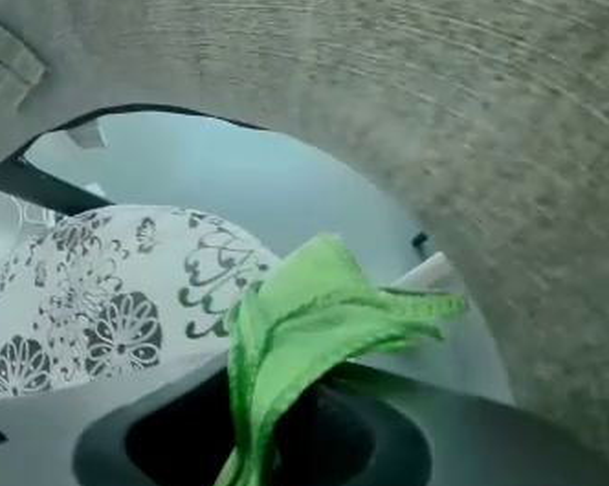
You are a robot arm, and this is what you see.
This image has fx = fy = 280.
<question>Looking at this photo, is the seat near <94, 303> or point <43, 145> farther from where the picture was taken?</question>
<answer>point <43, 145></answer>
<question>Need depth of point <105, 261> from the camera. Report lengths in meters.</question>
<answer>0.190</answer>
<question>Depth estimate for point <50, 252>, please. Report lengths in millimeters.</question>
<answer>193</answer>
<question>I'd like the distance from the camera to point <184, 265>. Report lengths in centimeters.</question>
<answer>19.1</answer>
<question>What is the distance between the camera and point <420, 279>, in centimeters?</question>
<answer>42.6</answer>
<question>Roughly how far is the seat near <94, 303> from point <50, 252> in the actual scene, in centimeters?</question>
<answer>8.3</answer>
